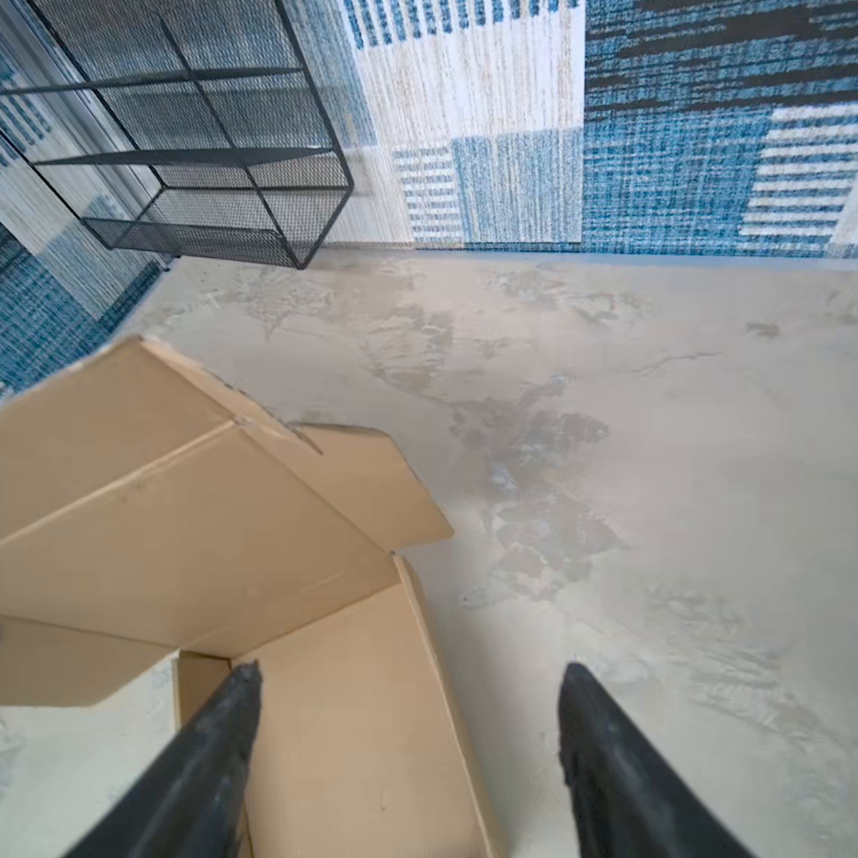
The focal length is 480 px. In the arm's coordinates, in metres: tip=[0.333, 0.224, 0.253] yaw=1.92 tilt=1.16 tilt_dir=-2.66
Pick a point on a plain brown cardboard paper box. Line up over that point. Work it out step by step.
Plain brown cardboard paper box: at (126, 516)
Going straight down, the gripper lands at: (520, 789)
Error right in the picture: about -0.119 m
Error up in the picture: about 0.071 m
Picture right, in the arm's axes = (cos(yaw), sin(yaw)) = (cos(1.92), sin(1.92)) = (-0.342, 0.940)
Picture up, in the arm's axes = (-sin(yaw), cos(yaw)) = (-0.940, -0.342)
Move = error right * picture right + error up * picture up = -0.119 * (-0.342, 0.940) + 0.071 * (-0.940, -0.342) = (-0.026, -0.136) m
New position = tip + move = (0.333, 0.224) + (-0.026, -0.136) = (0.307, 0.088) m
Distance to move = sqrt((-0.026)^2 + (-0.136)^2) = 0.138 m
Already lined up (within 0.02 m)? 0.138 >= 0.02, so no
